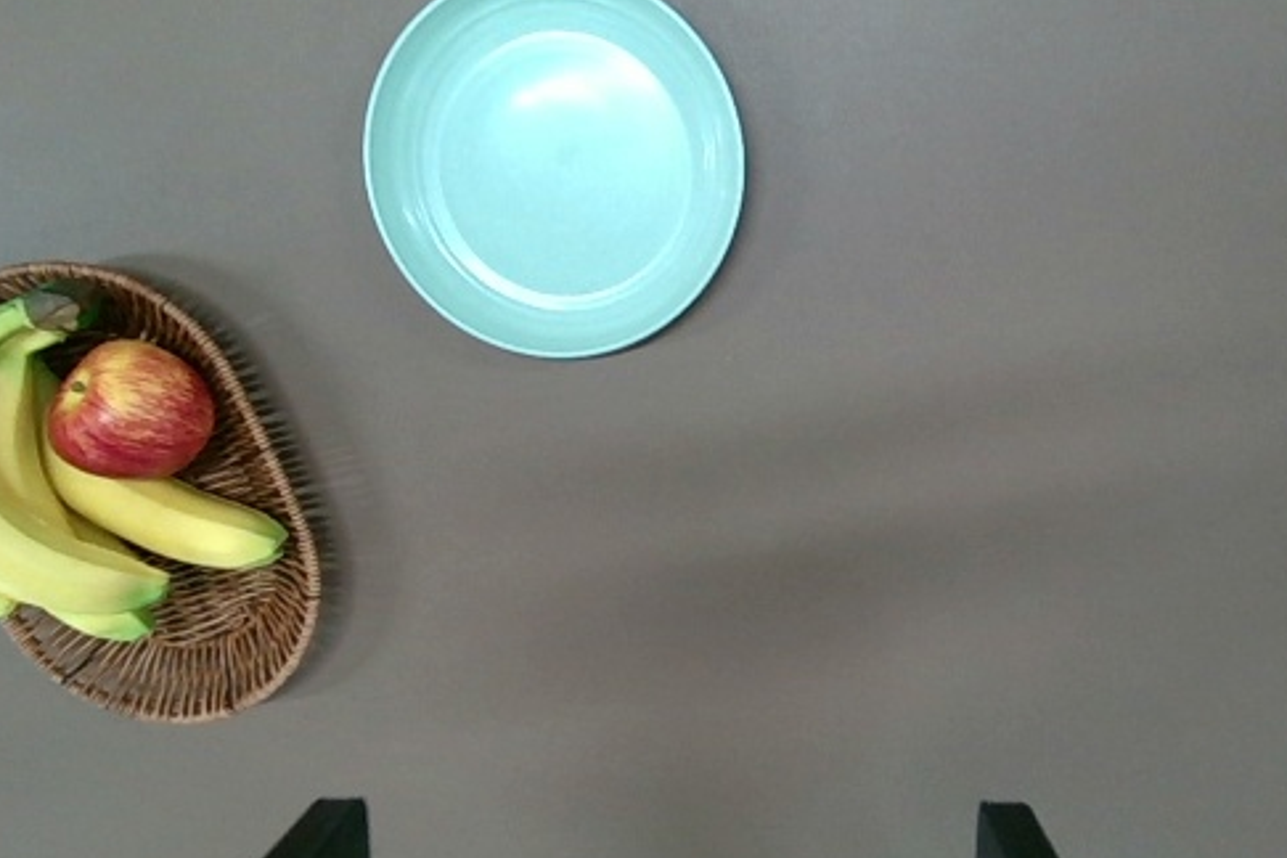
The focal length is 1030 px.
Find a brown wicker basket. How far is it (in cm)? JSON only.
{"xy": [231, 636], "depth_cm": 62.2}
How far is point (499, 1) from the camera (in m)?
0.518
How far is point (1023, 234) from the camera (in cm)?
54.3
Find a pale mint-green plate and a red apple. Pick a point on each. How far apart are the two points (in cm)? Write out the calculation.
Pale mint-green plate: at (554, 152), depth ≈ 54.2 cm
Red apple: at (131, 411), depth ≈ 52.6 cm
Offset in the image plane ≈ 25.7 cm
Depth offset = 54.2 − 52.6 = 1.6 cm
Total distance = √(offset in the image plane² + depth offset²) = √(25.7² + 1.6²) = 25.7 cm
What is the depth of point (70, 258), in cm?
57.7
